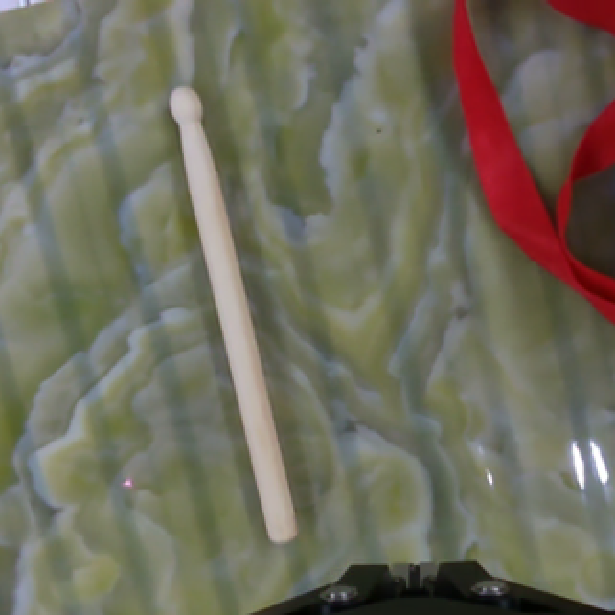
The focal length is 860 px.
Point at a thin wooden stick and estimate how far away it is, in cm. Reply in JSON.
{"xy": [186, 104], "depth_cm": 41.4}
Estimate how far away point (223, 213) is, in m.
0.421
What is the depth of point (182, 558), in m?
0.454
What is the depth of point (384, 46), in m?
0.420
